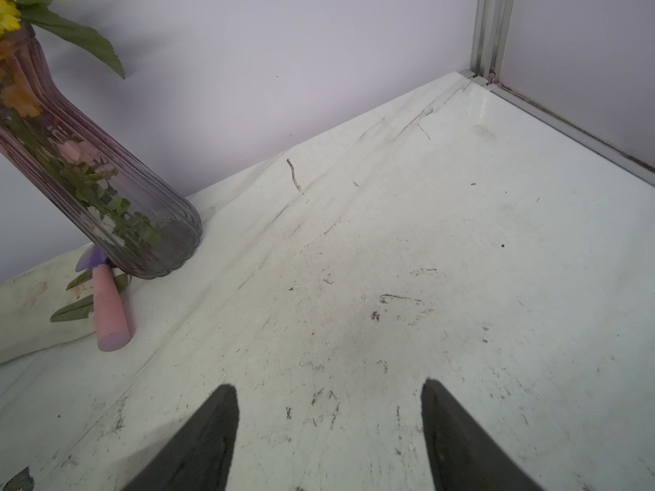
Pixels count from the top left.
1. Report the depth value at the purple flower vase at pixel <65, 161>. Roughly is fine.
225 millimetres.
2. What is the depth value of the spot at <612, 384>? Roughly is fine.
173 millimetres.
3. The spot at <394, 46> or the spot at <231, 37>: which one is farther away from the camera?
The spot at <394, 46>.
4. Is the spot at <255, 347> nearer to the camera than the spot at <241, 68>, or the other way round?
The spot at <255, 347>.
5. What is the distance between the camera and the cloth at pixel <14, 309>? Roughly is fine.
345 millimetres.
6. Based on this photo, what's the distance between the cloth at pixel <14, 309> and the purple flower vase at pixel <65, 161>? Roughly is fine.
253 millimetres.
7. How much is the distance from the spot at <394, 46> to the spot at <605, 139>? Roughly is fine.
278 millimetres.
